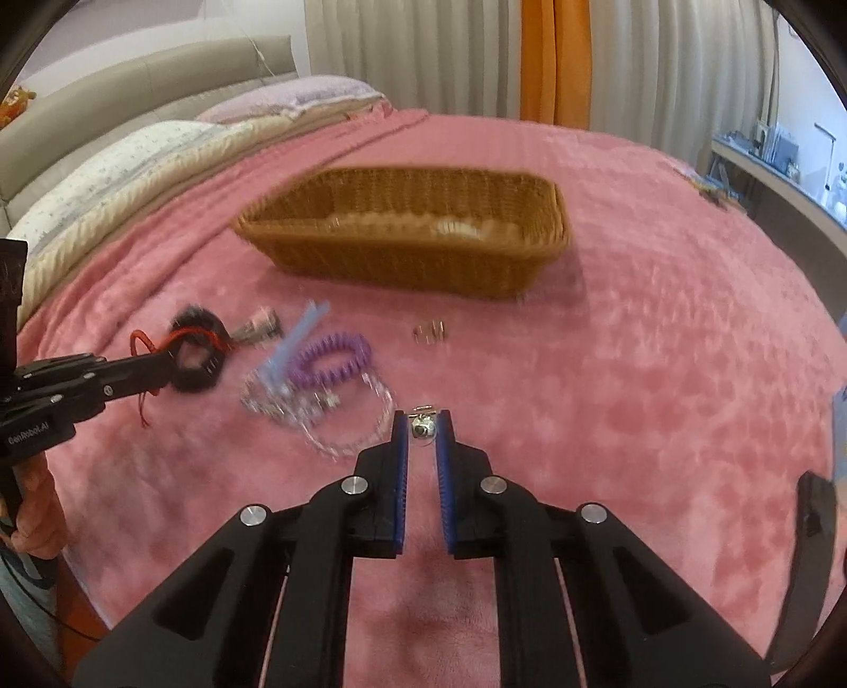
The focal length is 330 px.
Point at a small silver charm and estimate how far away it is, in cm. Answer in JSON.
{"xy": [422, 427], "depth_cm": 12.9}
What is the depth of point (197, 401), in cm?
18.7
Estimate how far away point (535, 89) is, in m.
1.364
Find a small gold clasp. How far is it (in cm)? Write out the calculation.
Position in the image: (430, 334)
Opposite edges: (414, 338), (445, 328)
Span in the image = √((445 - 414)² + (338 - 328)²) = 33 px
Physical span ≈ 2.2 cm
Distance = focal length · physical span / span in the image = 330 · 2.2 / 33 = 22.0 cm
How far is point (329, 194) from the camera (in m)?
0.366
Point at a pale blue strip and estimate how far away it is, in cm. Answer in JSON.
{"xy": [297, 344], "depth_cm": 21.7}
